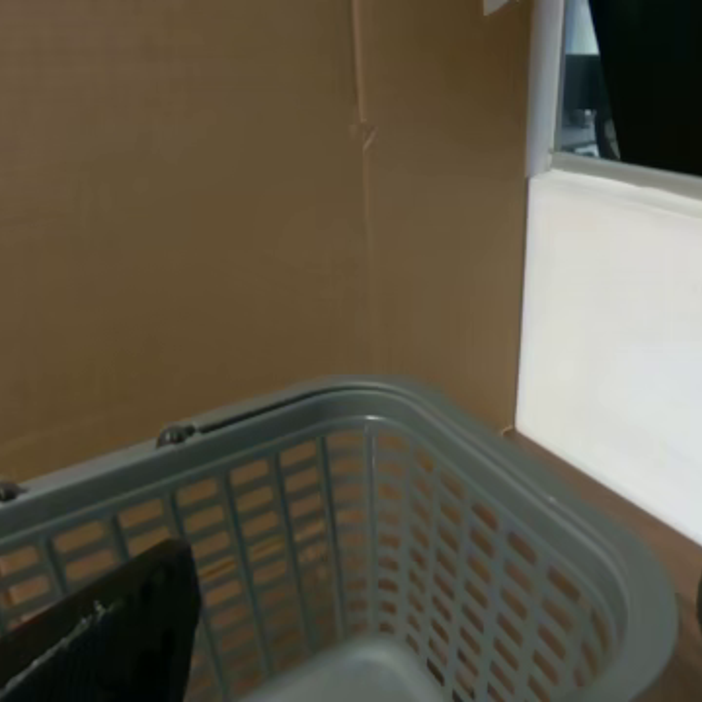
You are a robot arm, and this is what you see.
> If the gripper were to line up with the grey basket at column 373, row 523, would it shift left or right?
Left.
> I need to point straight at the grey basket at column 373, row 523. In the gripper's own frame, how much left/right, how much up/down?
Left by 5.6cm; down by 26.7cm.
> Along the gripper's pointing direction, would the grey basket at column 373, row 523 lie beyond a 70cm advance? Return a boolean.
False
